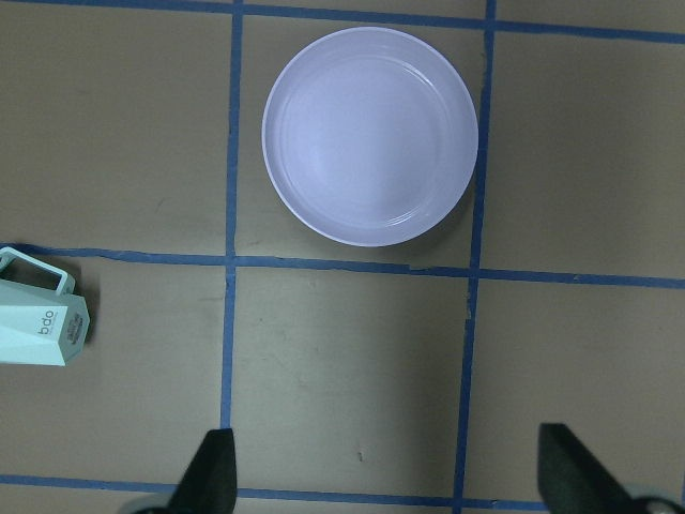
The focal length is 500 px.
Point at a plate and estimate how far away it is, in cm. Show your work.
Location: (369, 135)
Edges: (369, 27), (369, 246)
Size in the image = 246 - 27 = 219 px
True size ≈ 20.0 cm
Depth = focal length · true size / size in the image = 500 · 20.0 / 219 = 45.7 cm
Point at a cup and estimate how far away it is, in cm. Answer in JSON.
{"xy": [41, 335], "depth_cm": 43.2}
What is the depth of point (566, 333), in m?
0.51
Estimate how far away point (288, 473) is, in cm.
51.4
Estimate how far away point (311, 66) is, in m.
0.46
